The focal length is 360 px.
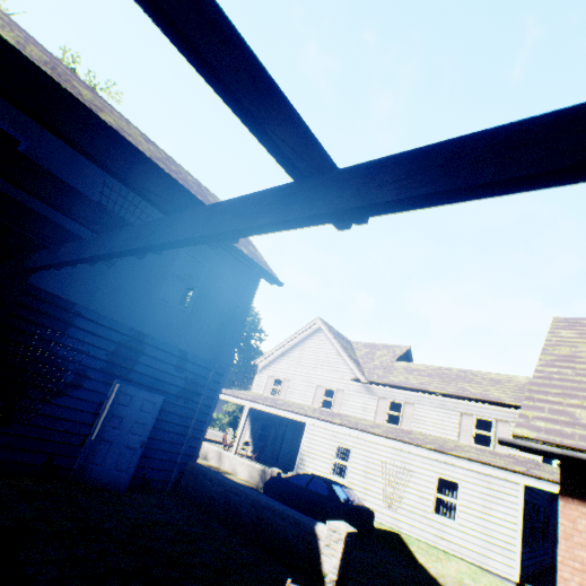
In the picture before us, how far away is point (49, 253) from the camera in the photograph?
276 centimetres

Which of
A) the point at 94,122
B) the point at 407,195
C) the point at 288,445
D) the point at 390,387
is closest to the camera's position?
the point at 407,195

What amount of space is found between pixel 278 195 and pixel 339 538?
759cm

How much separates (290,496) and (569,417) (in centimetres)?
1123

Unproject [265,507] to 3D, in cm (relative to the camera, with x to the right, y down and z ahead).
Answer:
(-61, 477, 813)

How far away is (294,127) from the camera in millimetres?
1128

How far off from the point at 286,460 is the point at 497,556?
49.0 ft

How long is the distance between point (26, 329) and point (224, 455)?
15795 mm

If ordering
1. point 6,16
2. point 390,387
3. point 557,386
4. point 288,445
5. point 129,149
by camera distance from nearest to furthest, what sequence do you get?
point 129,149 < point 557,386 < point 6,16 < point 390,387 < point 288,445

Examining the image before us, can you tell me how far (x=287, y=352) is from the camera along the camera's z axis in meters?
30.1

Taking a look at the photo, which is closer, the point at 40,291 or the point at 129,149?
the point at 129,149

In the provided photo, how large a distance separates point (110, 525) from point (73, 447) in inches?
96.6

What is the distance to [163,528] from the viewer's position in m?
6.89

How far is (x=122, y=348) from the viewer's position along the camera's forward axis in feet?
28.8

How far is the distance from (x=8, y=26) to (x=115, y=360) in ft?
32.7

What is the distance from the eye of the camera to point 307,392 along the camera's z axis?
27.1 metres

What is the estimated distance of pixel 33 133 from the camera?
24.3 ft

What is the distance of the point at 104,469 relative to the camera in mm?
8201

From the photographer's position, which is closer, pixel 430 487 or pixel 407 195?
pixel 407 195

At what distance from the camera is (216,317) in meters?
10.9

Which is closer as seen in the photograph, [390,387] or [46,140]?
[46,140]

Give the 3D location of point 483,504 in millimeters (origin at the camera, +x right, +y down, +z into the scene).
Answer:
(7312, 8080, 13988)

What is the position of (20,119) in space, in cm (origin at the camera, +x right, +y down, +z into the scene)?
(-550, -352, 724)
